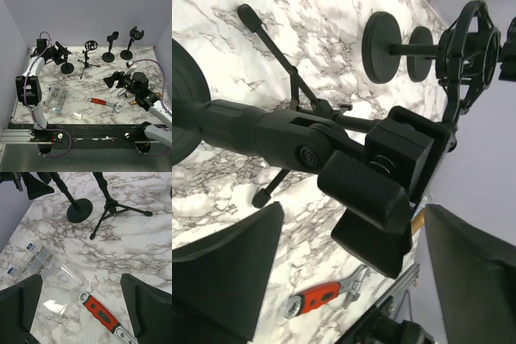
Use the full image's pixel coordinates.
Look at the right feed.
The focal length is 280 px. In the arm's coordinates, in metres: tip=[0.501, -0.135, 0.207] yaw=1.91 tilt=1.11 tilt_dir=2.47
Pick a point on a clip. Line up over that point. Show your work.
Clip: pixel (376, 188)
Going straight down, the gripper lands at: (183, 159)
Error right in the picture ≈ -0.025 m, ignoring height (the point only appears right of the landing spot because of the viewpoint)
Error up in the picture ≈ 0.029 m, ignoring height (the point only appears below the landing spot because of the viewpoint)
Picture right, in the arm's axes = (cos(yaw), sin(yaw)) = (cos(1.91), sin(1.91)) = (-0.333, 0.943)
Picture up, in the arm's axes = (-sin(yaw), cos(yaw)) = (-0.943, -0.333)
Move = error right × picture right + error up × picture up = -0.025 × (-0.333, 0.943) + 0.029 × (-0.943, -0.333) = (-0.019, -0.033) m
New position = tip + move = (0.501, -0.135) + (-0.019, -0.033) = (0.482, -0.168) m
Distance to move = √((-0.019)² + (-0.033)²) = 0.038 m
Lined up to begin with (within 0.02 m)? 0.038 ≥ 0.02, so no
